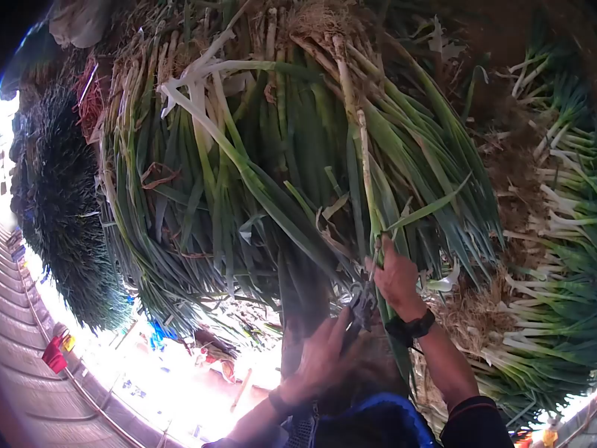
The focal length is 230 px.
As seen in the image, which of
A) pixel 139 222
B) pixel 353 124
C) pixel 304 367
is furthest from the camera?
pixel 139 222

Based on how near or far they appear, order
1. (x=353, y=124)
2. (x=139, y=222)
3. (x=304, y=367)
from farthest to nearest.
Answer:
(x=139, y=222) → (x=353, y=124) → (x=304, y=367)

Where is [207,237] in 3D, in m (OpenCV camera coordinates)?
(-0.267, 0.038, 0.632)

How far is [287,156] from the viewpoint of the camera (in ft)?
1.767

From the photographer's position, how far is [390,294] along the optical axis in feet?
1.260

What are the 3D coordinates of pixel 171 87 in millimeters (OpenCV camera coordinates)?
(-320, -332, 426)

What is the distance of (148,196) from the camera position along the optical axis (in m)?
0.562

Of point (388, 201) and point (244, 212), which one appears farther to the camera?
point (244, 212)

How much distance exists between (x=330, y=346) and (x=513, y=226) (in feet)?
2.827

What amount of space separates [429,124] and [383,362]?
2.115 ft

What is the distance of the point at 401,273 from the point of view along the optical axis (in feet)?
1.248

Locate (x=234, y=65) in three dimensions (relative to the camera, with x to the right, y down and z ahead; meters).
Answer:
(-0.171, -0.395, 0.461)

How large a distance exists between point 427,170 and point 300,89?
0.377 m

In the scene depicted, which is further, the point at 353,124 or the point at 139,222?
the point at 139,222

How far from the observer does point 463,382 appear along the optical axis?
243mm

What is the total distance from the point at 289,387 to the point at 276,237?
39.3 cm

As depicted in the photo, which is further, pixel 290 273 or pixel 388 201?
pixel 290 273

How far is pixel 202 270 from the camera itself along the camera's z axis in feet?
2.199

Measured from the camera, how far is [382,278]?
0.403 meters

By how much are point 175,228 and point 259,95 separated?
1.406ft

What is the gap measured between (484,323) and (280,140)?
39.47 inches

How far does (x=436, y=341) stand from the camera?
0.309 m

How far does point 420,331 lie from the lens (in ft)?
1.070
